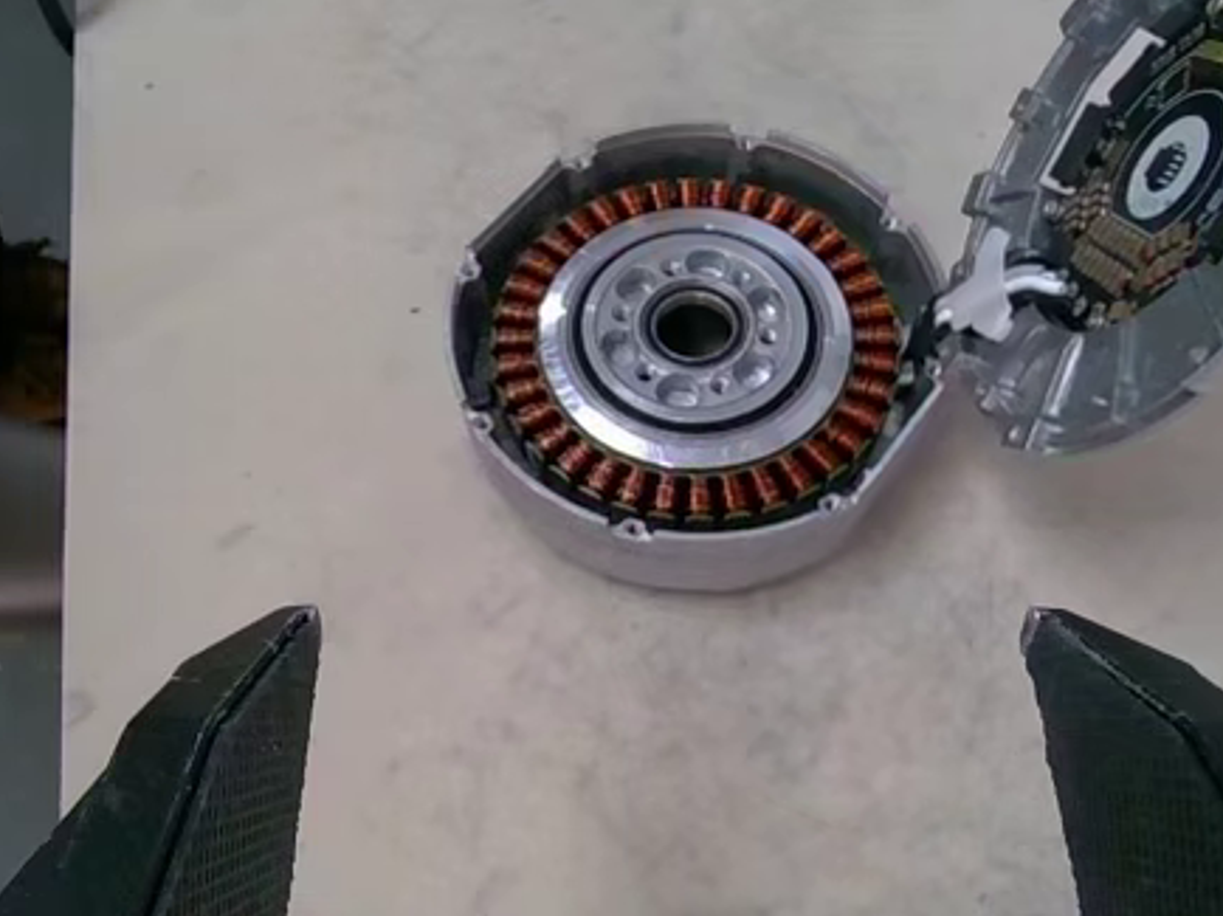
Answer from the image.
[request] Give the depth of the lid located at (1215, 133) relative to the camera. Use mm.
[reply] 152
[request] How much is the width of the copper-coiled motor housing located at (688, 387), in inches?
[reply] 3.3
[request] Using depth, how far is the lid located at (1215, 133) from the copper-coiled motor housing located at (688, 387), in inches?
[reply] 3.5
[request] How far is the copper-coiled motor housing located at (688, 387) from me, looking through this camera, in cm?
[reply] 20.3
